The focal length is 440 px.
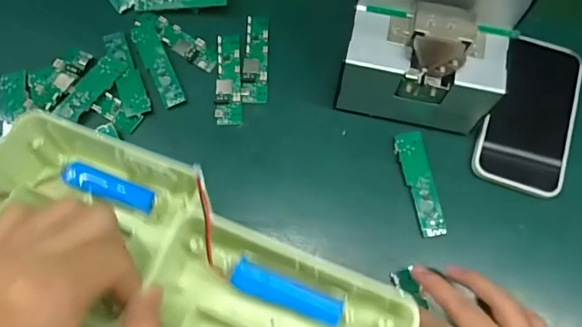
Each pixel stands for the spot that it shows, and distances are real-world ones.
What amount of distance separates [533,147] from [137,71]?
1.208 feet

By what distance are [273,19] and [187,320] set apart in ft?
0.992

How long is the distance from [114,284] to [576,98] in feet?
1.345

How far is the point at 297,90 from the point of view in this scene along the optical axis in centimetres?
40.9

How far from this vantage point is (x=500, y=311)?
30.0cm

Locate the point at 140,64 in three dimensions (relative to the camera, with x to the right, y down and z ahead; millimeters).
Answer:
(-142, -94, 416)

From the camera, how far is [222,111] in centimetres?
40.3

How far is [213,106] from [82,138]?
4.94 inches

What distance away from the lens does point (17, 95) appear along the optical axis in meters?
0.405

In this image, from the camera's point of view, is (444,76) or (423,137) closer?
(444,76)

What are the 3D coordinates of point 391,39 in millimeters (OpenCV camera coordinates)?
(77, -95, 338)

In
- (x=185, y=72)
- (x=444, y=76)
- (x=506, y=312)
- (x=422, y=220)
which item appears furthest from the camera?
(x=185, y=72)

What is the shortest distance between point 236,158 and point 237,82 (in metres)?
0.075

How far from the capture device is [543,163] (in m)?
0.382

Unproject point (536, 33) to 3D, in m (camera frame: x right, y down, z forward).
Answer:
(0.238, -0.126, 0.423)

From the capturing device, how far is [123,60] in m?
0.415

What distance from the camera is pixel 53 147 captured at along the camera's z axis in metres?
0.319

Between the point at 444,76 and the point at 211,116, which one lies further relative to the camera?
the point at 211,116

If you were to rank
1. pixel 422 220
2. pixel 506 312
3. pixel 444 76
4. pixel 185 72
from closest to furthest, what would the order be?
pixel 506 312
pixel 444 76
pixel 422 220
pixel 185 72

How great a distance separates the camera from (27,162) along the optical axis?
31.2cm

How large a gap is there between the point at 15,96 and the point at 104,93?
0.081 metres

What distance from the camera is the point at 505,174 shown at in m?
0.382
